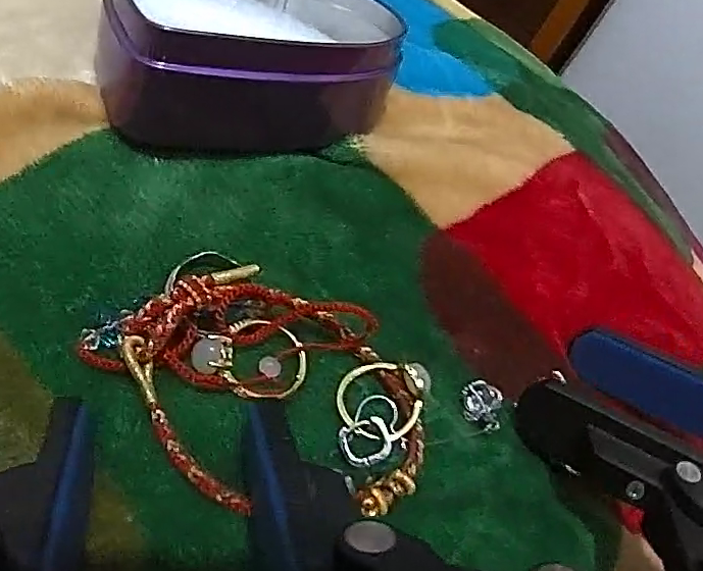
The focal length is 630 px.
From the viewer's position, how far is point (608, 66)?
1.108 meters

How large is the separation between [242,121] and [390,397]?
8.1cm

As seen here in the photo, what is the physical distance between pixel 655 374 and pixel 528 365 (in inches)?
1.63

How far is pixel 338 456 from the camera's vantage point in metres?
0.130

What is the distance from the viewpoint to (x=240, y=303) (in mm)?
143

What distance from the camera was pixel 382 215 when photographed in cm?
18.1

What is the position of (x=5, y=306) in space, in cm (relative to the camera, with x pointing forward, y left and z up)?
(11.8, 7.2, -0.5)

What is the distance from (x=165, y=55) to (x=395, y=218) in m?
0.079

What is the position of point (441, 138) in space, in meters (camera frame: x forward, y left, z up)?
(0.214, -0.033, 0.050)

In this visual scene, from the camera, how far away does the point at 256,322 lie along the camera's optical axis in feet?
0.465

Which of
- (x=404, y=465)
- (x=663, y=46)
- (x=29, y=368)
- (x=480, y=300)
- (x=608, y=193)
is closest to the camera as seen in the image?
(x=29, y=368)

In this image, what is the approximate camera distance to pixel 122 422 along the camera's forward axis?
0.378 feet

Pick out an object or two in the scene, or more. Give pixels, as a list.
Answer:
- red cord bracelet (191, 461)

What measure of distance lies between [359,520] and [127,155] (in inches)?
4.56

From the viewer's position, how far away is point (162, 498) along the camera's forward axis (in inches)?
4.29

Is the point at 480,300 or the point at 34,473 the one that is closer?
the point at 34,473

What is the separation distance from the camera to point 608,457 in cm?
13.3

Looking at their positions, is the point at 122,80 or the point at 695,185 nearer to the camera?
the point at 122,80
